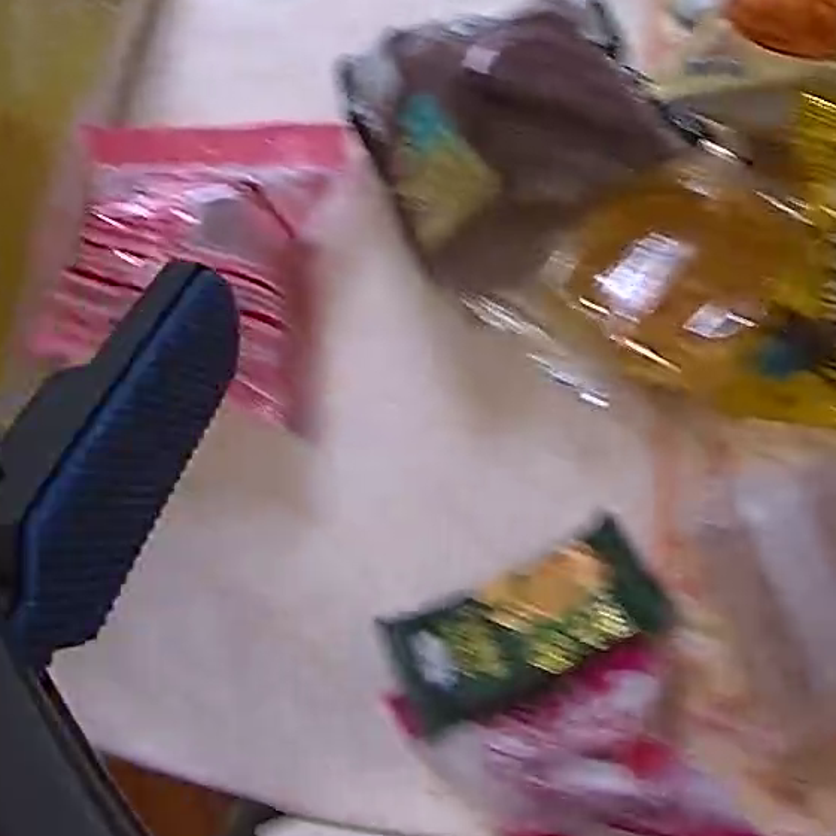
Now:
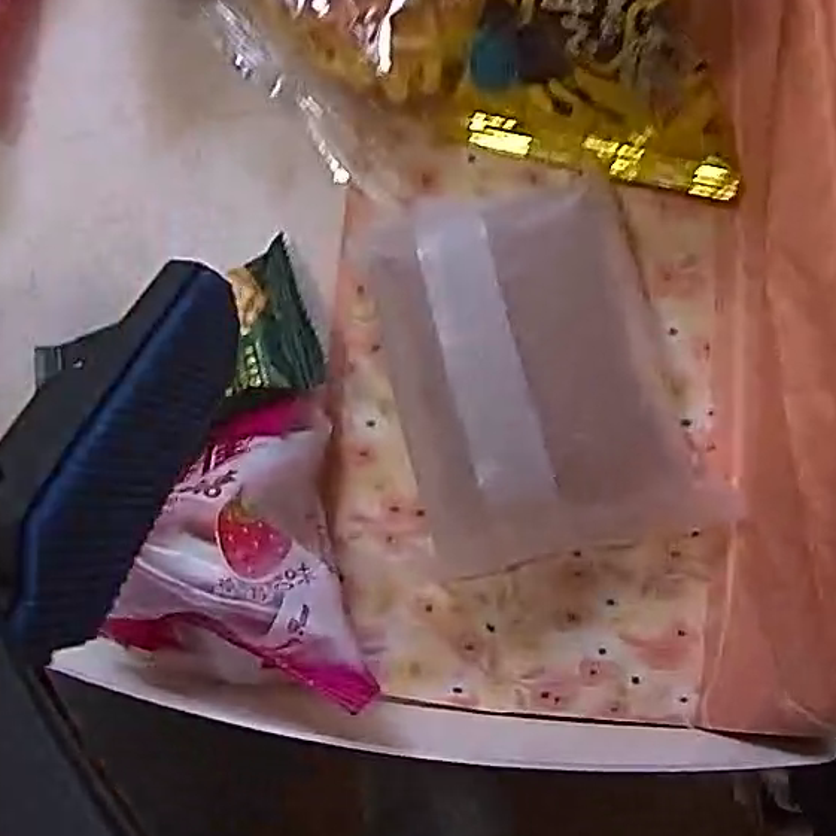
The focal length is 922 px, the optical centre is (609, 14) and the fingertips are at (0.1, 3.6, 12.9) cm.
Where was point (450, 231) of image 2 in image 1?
[774, 502]
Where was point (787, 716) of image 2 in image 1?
out of view
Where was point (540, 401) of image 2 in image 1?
out of view
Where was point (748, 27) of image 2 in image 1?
out of view
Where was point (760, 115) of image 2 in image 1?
out of view
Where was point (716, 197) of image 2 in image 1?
out of view
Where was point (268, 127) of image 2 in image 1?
[568, 414]
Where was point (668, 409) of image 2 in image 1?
out of view
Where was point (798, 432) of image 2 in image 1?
out of view
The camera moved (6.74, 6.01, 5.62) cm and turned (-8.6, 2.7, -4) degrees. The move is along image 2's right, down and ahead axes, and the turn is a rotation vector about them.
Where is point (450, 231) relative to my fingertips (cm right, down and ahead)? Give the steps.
Same point in image 1: (774, 502)
Lens distortion: too large to triangulate
Depth ≈ 21.9 cm
Right of the camera ≈ -3.9 cm
Down from the camera ≈ 5.3 cm
Offset = (right, down, depth) − fingertips = (-3.9, 5.3, 21.9) − (0.1, 3.6, 12.9) = (-4.0, 1.7, 9.0) cm
Between the fingers? no
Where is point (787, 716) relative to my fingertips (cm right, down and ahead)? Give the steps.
Same point in image 1: out of view, so can't triangulate
Depth ≈ 15.3 cm
Right of the camera ≈ 3.8 cm
Down from the camera ≈ 15.1 cm
Offset = (right, down, depth) − fingertips = (3.8, 15.1, 15.3) − (0.1, 3.6, 12.9) = (3.7, 11.5, 2.4) cm
Between the fingers? no
